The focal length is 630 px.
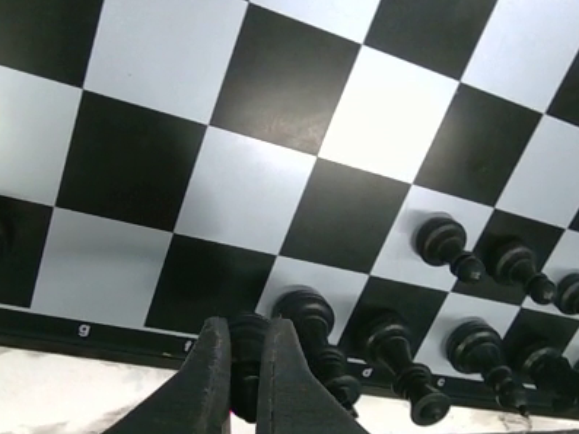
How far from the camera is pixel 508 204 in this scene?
0.20m

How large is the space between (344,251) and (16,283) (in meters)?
0.09

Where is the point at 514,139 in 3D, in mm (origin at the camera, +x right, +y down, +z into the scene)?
(67, -23, 189)

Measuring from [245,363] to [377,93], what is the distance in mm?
89

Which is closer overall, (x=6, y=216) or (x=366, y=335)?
(x=6, y=216)

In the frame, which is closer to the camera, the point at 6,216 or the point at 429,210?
the point at 6,216

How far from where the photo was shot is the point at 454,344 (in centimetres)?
21.6

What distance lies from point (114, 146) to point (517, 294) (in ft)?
0.47

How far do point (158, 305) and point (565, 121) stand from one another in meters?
0.13

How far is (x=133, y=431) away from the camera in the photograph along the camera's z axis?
80 mm

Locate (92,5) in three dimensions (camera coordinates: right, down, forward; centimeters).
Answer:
(-4.4, -4.8, 14.4)

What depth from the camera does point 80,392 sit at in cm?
20.7

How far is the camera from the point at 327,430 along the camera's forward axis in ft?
0.26

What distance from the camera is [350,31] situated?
0.16 m

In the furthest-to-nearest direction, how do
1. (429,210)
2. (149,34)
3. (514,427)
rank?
(514,427), (429,210), (149,34)

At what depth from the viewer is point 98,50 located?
0.15 m

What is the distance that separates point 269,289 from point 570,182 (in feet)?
0.34

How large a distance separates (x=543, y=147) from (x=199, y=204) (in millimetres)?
105

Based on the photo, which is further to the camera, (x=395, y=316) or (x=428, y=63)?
(x=395, y=316)

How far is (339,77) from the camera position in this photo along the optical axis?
0.547 feet

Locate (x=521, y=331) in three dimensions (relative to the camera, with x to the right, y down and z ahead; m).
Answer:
(0.084, 0.041, 0.226)

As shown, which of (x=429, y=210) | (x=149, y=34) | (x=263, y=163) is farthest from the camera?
(x=429, y=210)

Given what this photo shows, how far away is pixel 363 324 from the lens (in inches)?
8.06
